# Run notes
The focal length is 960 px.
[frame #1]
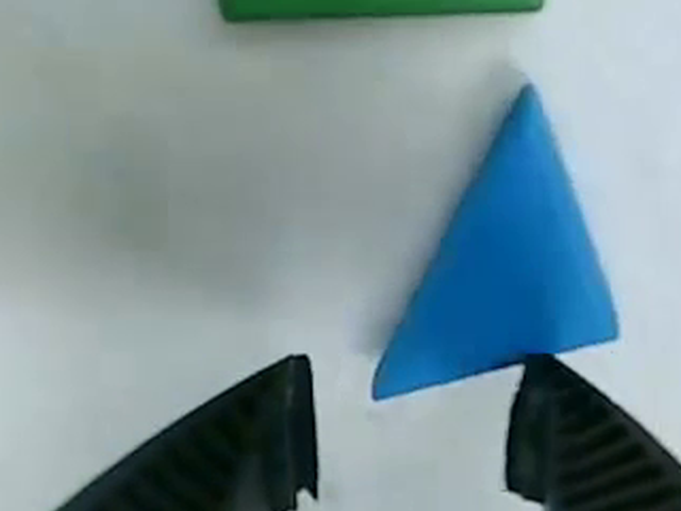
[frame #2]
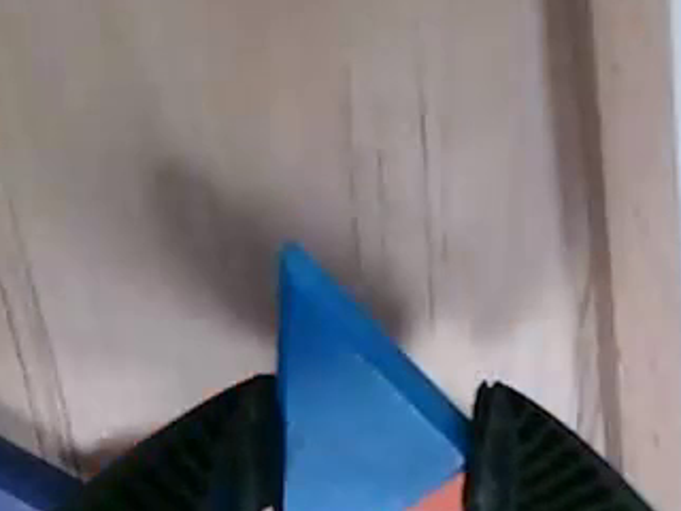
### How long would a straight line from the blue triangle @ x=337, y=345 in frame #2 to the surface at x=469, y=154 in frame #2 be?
The distance is about 0.033 meters.

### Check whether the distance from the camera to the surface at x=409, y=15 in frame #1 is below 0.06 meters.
no

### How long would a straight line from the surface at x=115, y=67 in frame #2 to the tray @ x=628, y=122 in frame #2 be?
roughly 0.065 meters

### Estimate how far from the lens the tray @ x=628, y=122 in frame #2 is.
Its depth is about 0.121 meters.

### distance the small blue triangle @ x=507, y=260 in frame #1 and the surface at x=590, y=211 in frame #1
I get 0.012 meters.

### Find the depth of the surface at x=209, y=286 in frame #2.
Looks like 0.131 meters.

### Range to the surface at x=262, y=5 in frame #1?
0.111 meters.

